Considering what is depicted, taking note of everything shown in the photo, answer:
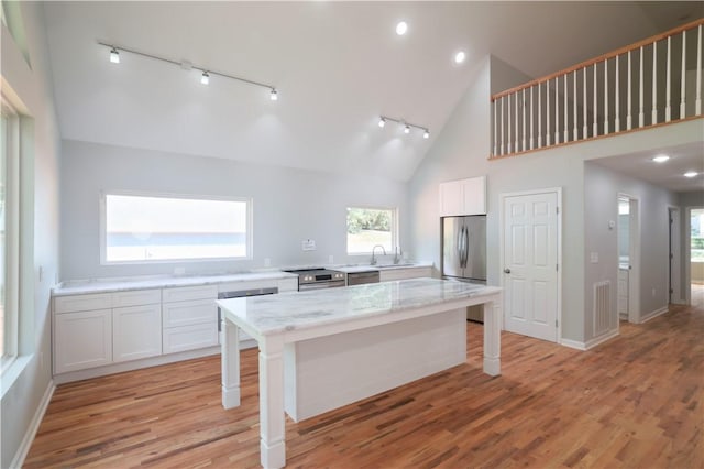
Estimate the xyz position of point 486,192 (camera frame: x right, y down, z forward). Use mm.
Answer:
(2023, -636, 5039)

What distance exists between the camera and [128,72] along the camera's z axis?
330 centimetres

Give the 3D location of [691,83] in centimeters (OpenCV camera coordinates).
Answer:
(485, -216, 480)

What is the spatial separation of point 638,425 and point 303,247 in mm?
4145

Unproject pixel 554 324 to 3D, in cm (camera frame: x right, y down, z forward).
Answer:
(260, 115, 430)

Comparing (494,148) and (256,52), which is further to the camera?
(494,148)

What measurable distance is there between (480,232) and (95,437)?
4924 mm

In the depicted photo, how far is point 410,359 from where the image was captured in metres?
3.11

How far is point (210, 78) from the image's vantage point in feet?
11.9

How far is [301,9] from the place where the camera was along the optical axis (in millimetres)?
3387

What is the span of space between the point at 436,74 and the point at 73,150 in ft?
15.1

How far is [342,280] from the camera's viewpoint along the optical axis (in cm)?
492

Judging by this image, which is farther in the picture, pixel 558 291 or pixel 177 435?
pixel 558 291

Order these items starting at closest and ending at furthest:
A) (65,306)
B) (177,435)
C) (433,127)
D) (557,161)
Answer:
(177,435), (65,306), (557,161), (433,127)

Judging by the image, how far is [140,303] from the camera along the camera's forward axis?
11.3ft

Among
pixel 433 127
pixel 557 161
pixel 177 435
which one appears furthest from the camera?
pixel 433 127

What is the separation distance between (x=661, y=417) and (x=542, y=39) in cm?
503

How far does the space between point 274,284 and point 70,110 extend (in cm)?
280

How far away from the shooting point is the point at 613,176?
4578 mm

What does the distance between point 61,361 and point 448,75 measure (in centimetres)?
569

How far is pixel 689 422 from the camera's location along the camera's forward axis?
2484 mm

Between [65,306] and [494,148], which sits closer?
[65,306]

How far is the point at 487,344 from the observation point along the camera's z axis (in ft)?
10.9
